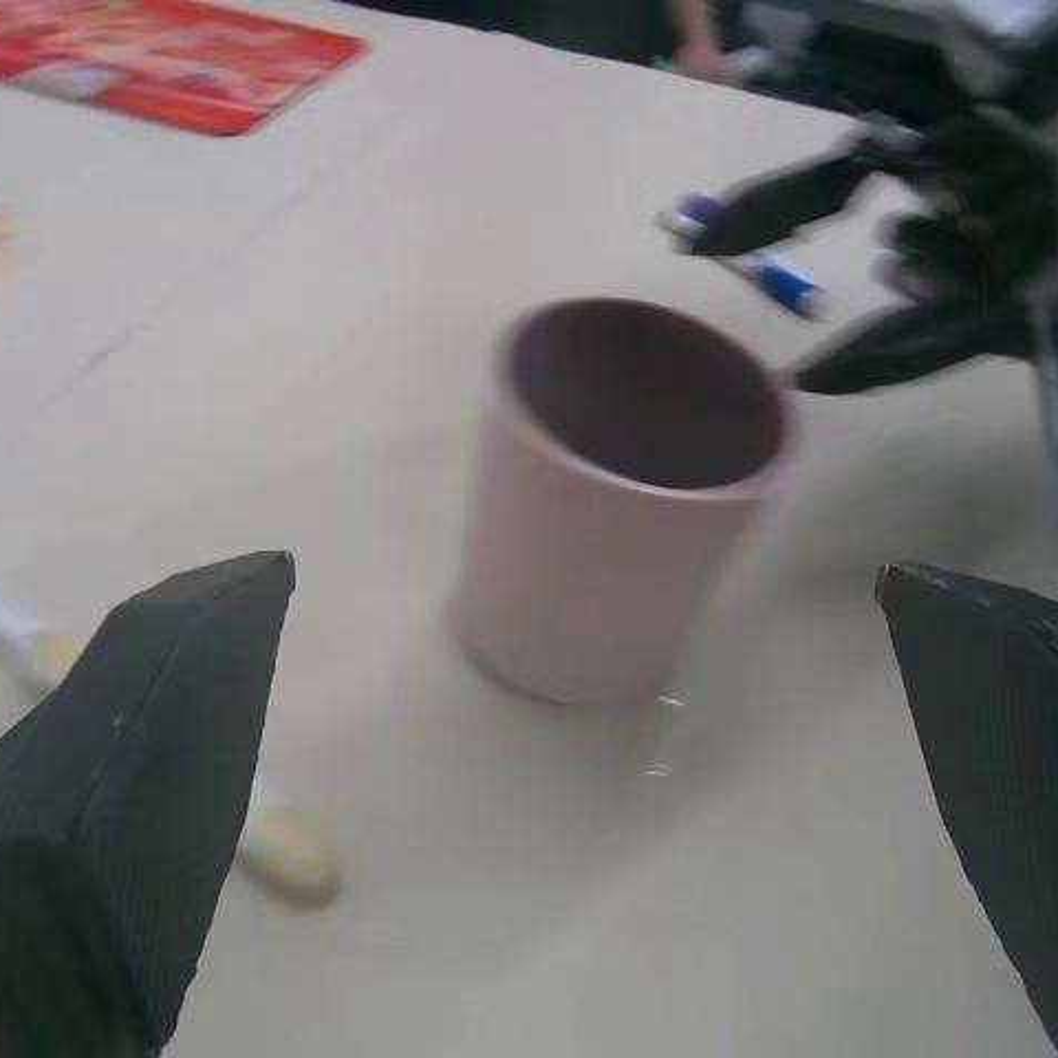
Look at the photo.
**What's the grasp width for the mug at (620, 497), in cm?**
approx. 7 cm

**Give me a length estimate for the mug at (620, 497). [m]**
approx. 0.11 m

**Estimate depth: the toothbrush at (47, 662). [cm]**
approx. 23 cm

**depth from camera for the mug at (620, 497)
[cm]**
approx. 19 cm

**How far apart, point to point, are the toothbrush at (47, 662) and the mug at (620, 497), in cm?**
approx. 16 cm

